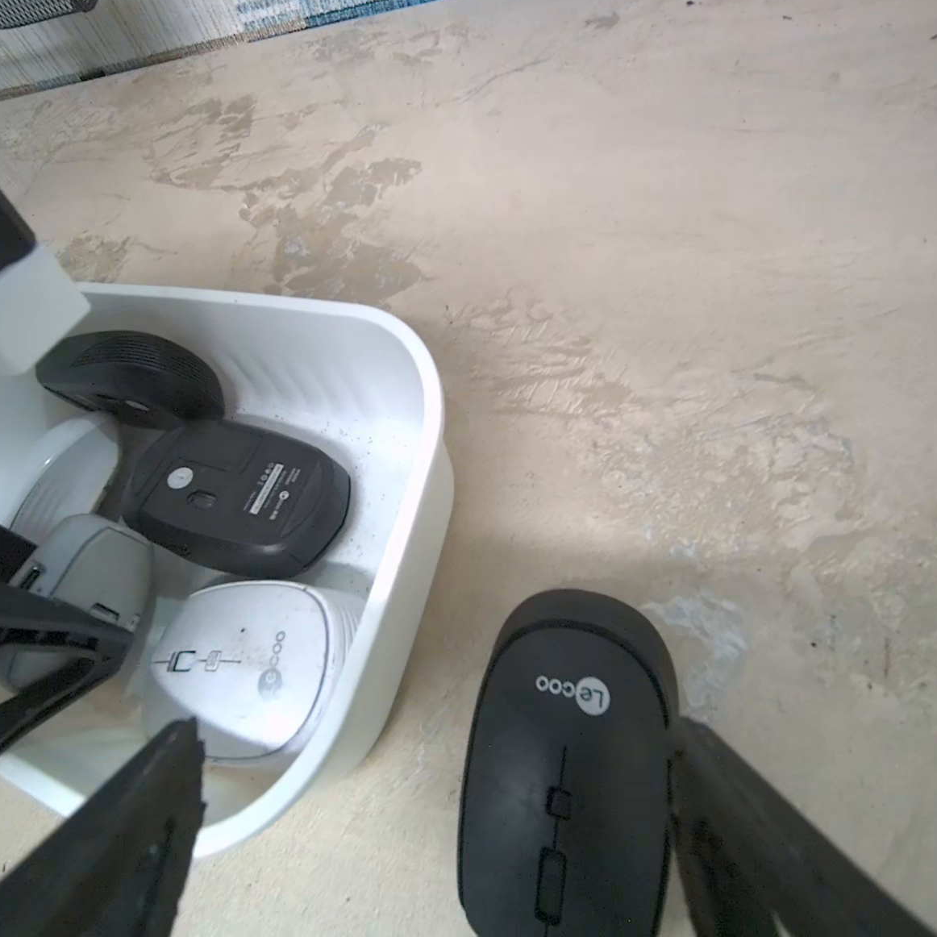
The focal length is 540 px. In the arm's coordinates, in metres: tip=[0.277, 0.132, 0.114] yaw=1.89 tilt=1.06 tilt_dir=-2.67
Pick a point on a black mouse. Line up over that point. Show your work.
Black mouse: at (567, 766)
Spot straight below the gripper: (505, 785)
Error right in the image ≈ 0.018 m
Error up in the image ≈ 0.004 m
Image right, in the arm's axes = (cos(yaw), sin(yaw)) = (cos(1.89), sin(1.89)) = (-0.314, 0.949)
Image up, in the arm's axes = (-sin(yaw), cos(yaw)) = (-0.949, -0.314)
Move = error right × image right + error up × image up = 0.018 × (-0.314, 0.949) + 0.004 × (-0.949, -0.314) = (-0.009, 0.016) m
Goal = tip + move = (0.277, 0.132) + (-0.009, 0.016) = (0.268, 0.148) m
Distance to move = √((-0.009)² + 0.016²) = 0.018 m
Lined up before the move (within 0.02 m)? 0.018 < 0.02, so yes
